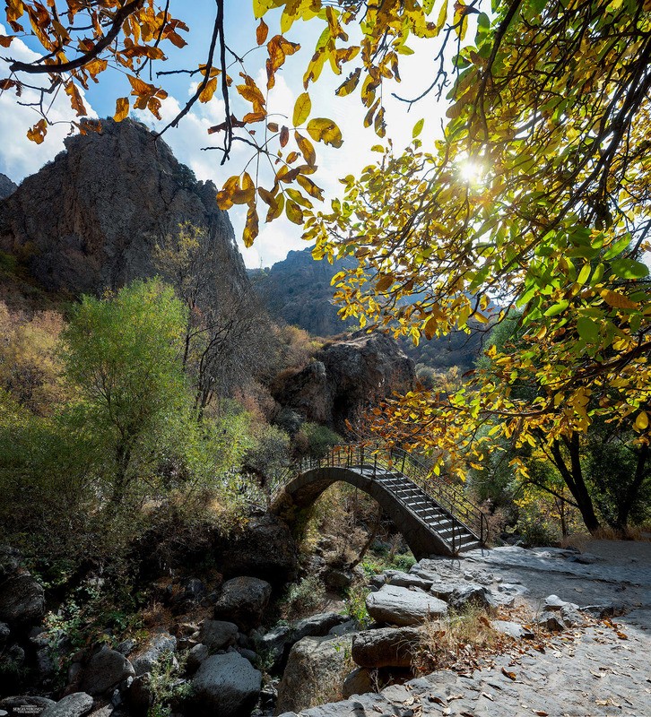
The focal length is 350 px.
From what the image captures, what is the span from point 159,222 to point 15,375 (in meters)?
21.4

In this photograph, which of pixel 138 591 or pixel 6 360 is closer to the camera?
pixel 138 591

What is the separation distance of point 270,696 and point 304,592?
164 inches

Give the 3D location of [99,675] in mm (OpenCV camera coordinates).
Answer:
(-4246, 5969, 6531)

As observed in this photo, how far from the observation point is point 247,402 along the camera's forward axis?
854 inches

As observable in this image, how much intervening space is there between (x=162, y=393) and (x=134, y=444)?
1.56m

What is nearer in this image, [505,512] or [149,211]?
[505,512]

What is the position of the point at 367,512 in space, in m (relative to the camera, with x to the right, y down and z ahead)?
(2.01, 7.41, 16.70)

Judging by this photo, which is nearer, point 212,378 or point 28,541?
point 28,541

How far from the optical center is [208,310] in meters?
16.7

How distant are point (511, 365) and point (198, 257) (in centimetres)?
1637

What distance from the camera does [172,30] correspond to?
1.30m

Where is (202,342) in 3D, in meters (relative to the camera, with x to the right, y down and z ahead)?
(-5.83, -0.74, 16.41)

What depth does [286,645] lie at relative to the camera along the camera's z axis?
8258mm

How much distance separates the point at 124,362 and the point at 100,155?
1229 inches

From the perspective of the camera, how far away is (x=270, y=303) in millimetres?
33281

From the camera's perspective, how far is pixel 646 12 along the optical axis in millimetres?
1376

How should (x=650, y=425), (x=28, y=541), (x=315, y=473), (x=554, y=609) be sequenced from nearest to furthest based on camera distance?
(x=650, y=425)
(x=554, y=609)
(x=28, y=541)
(x=315, y=473)

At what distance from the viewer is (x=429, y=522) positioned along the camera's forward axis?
8.45 m

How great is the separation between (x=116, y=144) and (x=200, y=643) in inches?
1507

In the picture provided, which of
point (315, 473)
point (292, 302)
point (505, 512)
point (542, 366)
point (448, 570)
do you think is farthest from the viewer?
point (292, 302)

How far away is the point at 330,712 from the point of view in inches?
90.1

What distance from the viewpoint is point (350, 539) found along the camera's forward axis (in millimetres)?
14625
